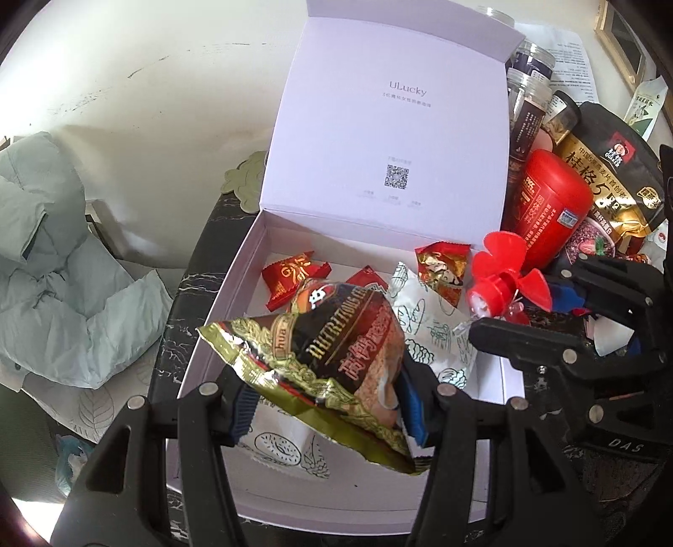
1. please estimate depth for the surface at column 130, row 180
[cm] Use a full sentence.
In camera coordinates, the surface at column 130, row 180 has a depth of 41.8 centimeters.
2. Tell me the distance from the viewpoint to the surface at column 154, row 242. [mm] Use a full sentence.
Relative to the camera, the surface at column 154, row 242 sits at a depth of 572 millimeters.
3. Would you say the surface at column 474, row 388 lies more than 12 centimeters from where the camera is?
Yes.
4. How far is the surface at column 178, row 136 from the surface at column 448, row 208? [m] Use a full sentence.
Measured point to point, the surface at column 178, row 136 and the surface at column 448, row 208 are 0.447 meters apart.
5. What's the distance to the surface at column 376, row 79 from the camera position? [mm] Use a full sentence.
The z-distance from the camera to the surface at column 376, row 79 is 188 millimeters.
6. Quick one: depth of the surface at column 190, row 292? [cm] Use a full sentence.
Along the camera's viewing axis, the surface at column 190, row 292 is 22.6 centimeters out.
